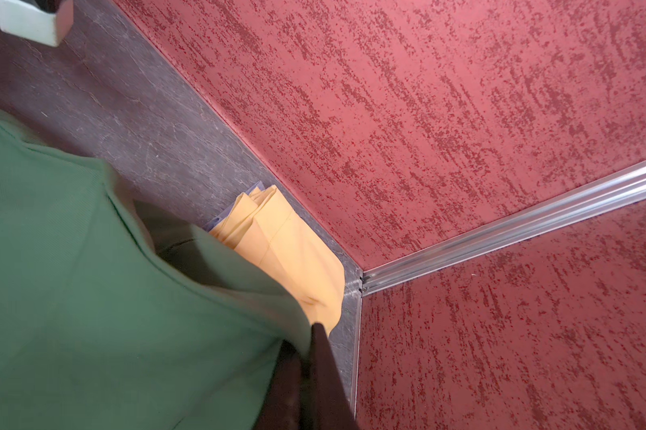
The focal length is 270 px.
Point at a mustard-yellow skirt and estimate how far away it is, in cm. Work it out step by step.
Position in the image: (284, 246)
Endpoints: (234, 202), (342, 299)
Size in the image = √((342 − 234)² + (299 − 202)²) = 145 px
Physical size ≈ 19.8 cm
Distance = focal length × physical size / size in the image = 270 × 19.8 / 145 = 36.9 cm
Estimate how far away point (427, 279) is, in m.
0.553
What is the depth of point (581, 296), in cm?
36.6
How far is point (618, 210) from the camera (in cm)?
40.1
